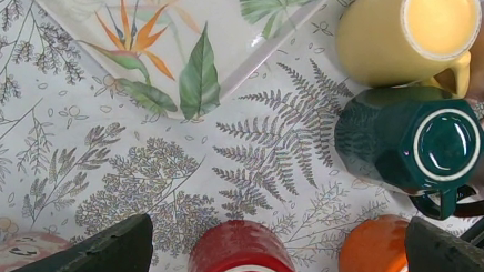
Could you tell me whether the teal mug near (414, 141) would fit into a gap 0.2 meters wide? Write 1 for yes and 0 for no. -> 1
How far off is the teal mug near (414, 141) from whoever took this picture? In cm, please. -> 27 centimeters.
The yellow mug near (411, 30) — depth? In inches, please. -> 11 inches.
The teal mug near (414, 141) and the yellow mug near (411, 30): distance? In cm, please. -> 7 centimeters.
